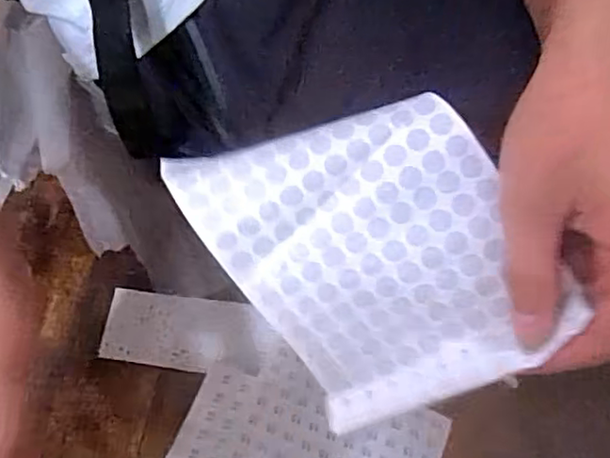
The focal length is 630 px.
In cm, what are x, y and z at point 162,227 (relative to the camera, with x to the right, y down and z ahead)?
(-10.3, -0.1, 44.6)

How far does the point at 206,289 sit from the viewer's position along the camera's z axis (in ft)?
1.39

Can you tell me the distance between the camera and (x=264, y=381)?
39.5 centimetres

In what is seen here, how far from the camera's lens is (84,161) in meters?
0.47

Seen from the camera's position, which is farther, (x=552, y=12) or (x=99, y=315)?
(x=99, y=315)

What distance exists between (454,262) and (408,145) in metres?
0.06

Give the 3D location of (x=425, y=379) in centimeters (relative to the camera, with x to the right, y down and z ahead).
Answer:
(5.3, 6.7, 28.2)

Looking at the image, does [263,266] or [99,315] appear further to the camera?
[99,315]

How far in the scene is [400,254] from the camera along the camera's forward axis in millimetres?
279

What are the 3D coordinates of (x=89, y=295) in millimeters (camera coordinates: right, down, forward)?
(-149, 46, 427)

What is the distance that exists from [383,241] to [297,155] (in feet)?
0.18

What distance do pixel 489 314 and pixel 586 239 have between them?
0.05 metres

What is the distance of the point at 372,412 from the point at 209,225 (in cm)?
11.2

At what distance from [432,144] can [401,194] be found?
2.6 centimetres

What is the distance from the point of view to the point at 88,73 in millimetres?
443

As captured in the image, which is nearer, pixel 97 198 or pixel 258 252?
pixel 258 252

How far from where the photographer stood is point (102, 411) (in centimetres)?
39.6

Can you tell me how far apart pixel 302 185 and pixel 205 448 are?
191 millimetres

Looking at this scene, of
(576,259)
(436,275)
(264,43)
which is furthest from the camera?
(264,43)

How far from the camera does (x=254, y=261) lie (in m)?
0.29

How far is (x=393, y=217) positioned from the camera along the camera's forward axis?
0.28 m

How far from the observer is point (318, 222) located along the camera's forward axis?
0.936ft

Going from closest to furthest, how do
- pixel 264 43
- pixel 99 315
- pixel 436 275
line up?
pixel 436 275 → pixel 264 43 → pixel 99 315
